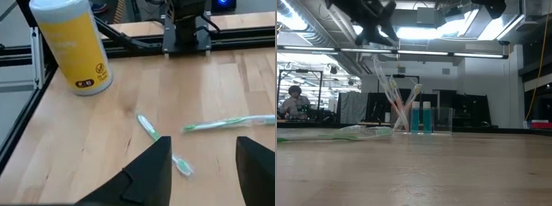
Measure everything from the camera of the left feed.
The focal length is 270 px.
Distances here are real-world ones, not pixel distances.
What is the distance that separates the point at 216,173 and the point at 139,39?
1.493 feet

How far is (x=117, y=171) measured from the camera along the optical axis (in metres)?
0.475

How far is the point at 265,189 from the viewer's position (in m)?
0.073

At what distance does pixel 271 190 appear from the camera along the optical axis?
0.070 m

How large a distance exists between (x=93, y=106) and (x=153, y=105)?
5.33 inches

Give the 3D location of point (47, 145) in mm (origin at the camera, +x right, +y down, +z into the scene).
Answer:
(-173, 84, 556)

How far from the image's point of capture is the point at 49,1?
1.719ft

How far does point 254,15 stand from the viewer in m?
0.758

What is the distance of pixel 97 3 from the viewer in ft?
9.752

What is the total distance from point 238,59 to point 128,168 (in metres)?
0.626

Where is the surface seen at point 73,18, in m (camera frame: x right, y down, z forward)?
(-0.116, -0.159, 0.520)

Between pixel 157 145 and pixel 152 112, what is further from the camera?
pixel 152 112

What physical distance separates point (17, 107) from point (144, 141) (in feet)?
5.567

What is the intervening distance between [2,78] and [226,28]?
2060 mm

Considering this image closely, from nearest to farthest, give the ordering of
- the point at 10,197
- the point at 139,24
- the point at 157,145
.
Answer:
the point at 157,145 → the point at 10,197 → the point at 139,24

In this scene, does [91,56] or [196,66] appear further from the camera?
[196,66]

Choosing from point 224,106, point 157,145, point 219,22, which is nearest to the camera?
point 157,145

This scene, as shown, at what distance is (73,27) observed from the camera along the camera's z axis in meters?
0.529

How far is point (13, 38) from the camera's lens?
279.6cm

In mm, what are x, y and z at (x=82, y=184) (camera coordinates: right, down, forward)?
(-92, 139, 472)

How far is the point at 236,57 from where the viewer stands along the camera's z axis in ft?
2.092

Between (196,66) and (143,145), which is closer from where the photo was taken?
(143,145)
